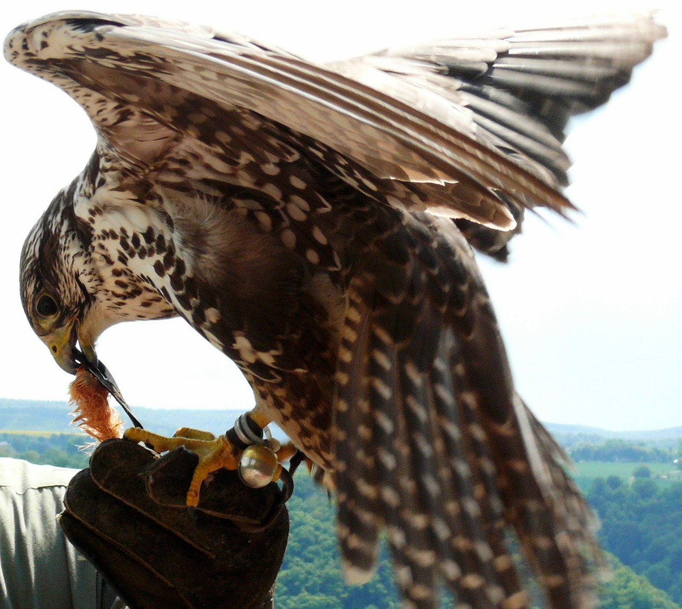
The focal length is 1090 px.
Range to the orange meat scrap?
63.9 centimetres
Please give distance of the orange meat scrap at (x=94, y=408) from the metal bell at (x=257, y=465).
14.5 centimetres
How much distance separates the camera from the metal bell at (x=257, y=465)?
54.0 centimetres
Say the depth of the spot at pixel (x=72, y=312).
62.2 centimetres
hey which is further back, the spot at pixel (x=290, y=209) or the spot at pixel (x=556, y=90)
the spot at pixel (x=556, y=90)
